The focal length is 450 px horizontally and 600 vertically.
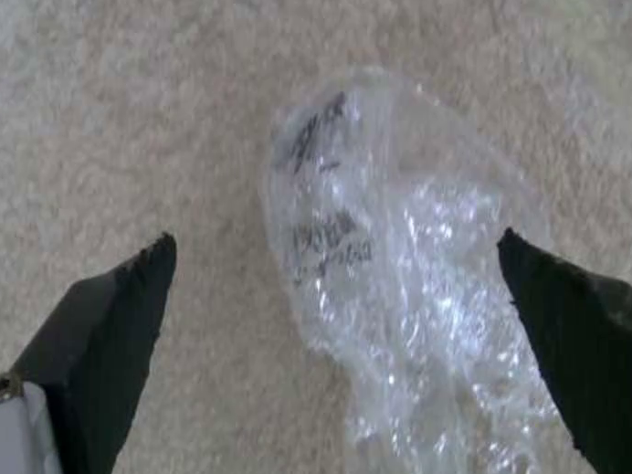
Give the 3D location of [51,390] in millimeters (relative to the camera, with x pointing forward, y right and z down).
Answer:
(71, -44, 19)

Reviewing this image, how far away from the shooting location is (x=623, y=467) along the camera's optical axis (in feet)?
0.280

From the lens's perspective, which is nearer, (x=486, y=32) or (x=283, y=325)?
(x=283, y=325)

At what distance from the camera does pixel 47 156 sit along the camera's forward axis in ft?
0.577

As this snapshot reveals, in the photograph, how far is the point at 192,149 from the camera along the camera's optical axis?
0.186 meters

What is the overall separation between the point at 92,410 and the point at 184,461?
0.080m

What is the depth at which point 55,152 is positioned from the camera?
0.177m

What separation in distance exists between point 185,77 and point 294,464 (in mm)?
131

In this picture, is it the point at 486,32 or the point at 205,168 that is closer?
the point at 205,168

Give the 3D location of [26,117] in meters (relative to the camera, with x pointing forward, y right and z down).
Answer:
(0.180, -0.119, -0.037)

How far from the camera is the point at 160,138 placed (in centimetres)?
18.6

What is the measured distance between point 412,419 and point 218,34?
151 millimetres

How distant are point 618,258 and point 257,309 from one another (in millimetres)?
168

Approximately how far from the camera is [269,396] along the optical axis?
0.162 meters

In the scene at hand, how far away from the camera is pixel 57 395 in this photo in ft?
0.234

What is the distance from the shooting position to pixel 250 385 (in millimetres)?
162

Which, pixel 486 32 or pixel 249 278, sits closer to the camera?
pixel 249 278

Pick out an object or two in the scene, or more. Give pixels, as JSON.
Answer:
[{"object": "crumpled clear plastic wrapper", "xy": [401, 298]}]
